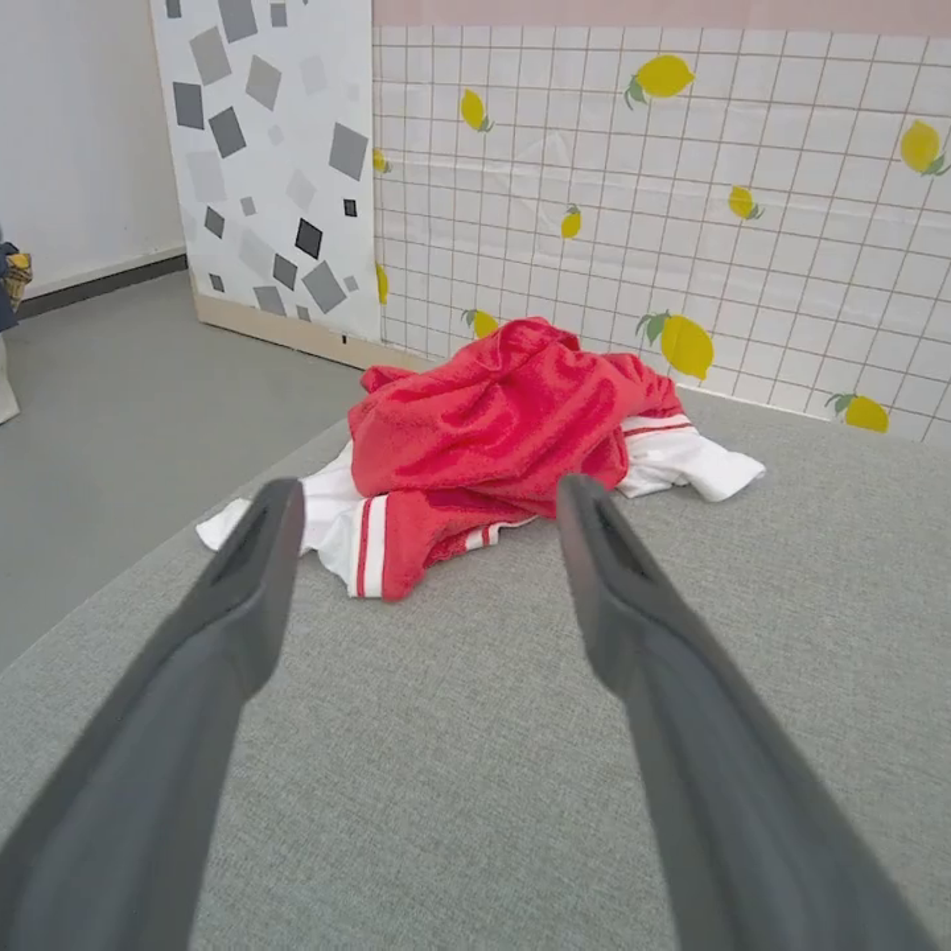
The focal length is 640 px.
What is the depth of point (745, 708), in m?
0.067
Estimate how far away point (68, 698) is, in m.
0.281
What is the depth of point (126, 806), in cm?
5.7
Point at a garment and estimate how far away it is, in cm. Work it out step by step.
Position in the image: (486, 437)
Edges: (482, 340), (536, 519)
Apparent span = sqrt((536 - 482)**2 + (519 - 340)**2) = 187 px
True span ~ 10.3 cm
Depth = focal length * true span / apparent span = 640 * 10.3 / 187 = 35.3 cm
